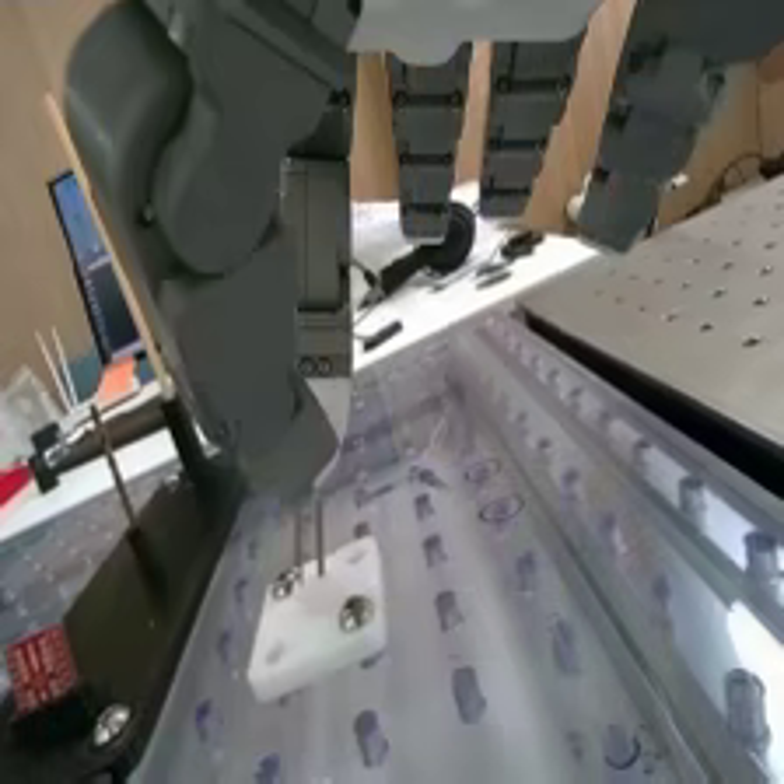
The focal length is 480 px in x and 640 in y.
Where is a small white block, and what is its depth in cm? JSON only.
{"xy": [299, 642], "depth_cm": 13.7}
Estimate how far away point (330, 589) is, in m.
0.15
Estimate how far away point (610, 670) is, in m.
0.10
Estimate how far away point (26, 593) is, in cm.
27.0
